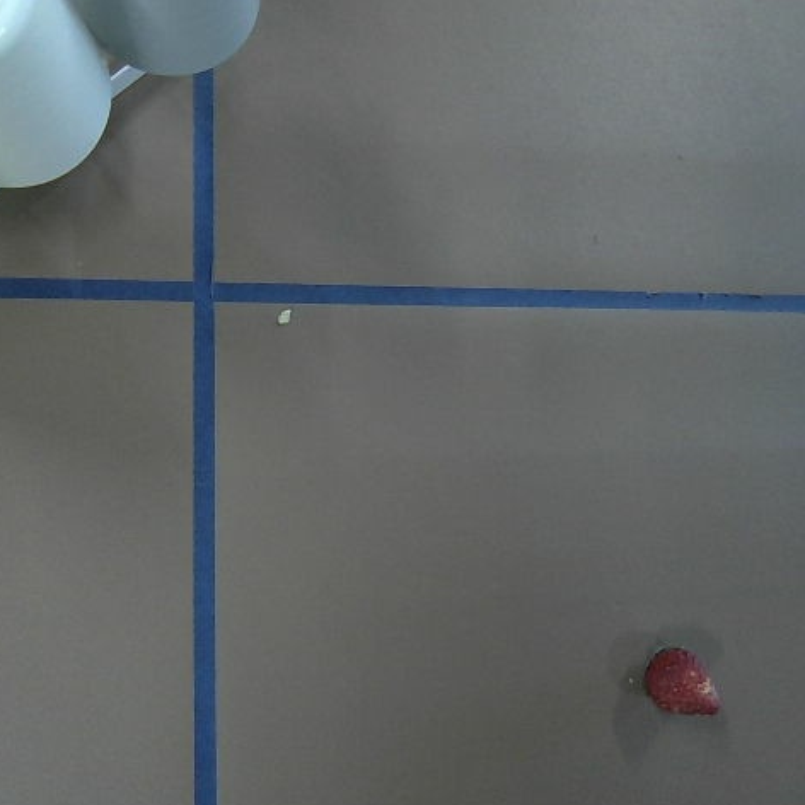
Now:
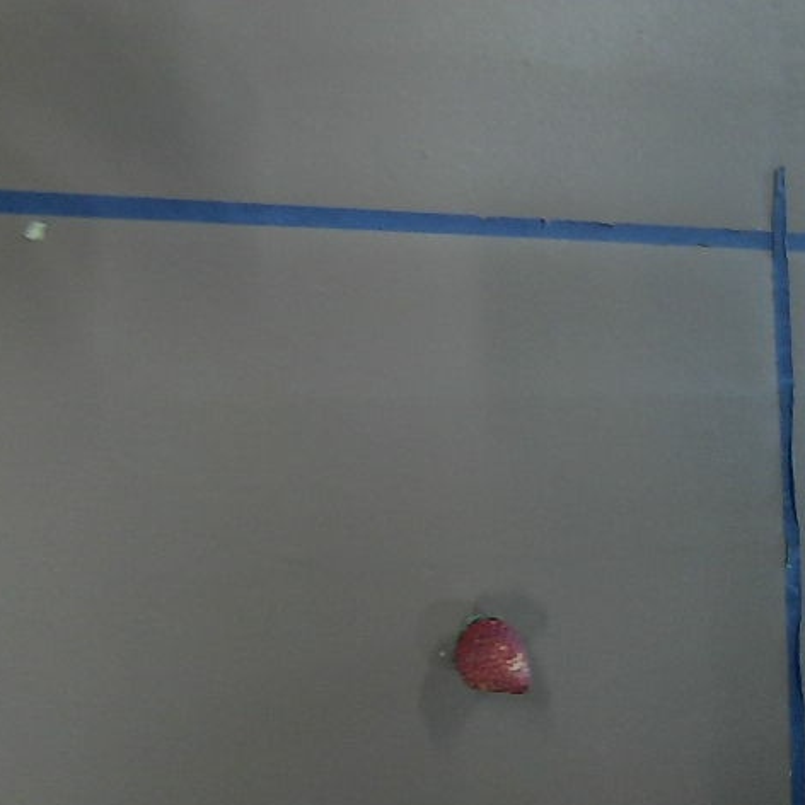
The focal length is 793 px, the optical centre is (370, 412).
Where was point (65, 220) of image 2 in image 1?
[307, 307]
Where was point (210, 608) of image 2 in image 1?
[431, 636]
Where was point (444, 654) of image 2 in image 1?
[633, 680]
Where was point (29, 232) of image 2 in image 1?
[279, 318]
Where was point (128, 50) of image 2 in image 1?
[354, 165]
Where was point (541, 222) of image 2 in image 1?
[700, 295]
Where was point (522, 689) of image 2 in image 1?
[714, 710]
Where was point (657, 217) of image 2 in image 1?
[802, 287]
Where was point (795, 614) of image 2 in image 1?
out of view
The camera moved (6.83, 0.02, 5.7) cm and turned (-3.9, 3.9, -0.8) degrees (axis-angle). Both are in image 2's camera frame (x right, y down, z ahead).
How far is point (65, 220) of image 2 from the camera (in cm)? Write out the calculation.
Same point in image 1: (307, 307)
Lens distortion: small
With the camera's turn undone = (307, 307) rotated by (3.9, -3.9, 0.8) degrees = (253, 249)
Disparity in x = 253 - 65 = 188 px
Pixels from centre = 253 - 370 = -117 px
Depth = (focal length × move right - pixels from centre × move ahead) / disparity = (793 × 6.83 - (-117) × 5.7) / 188 = (5416.19 - (-666.9)) / 188 = 6083.09 / 188 = 32.4 cm
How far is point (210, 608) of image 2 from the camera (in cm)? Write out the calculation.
Same point in image 1: (431, 636)
Lens distortion: small
With the camera's turn undone = (431, 636) rotated by (3.9, -3.9, 0.8) degrees = (374, 579)
Disparity in x = 374 - 210 = 164 px
Pixels from centre = 374 - 370 = 4 px
Depth = (focal length × move right - pixels from centre × move ahead) / disparity = (793 × 6.83 - 4 × 5.7) / 164 = (5416.19 - 22.8) / 164 = 5393.39 / 164 = 32.9 cm
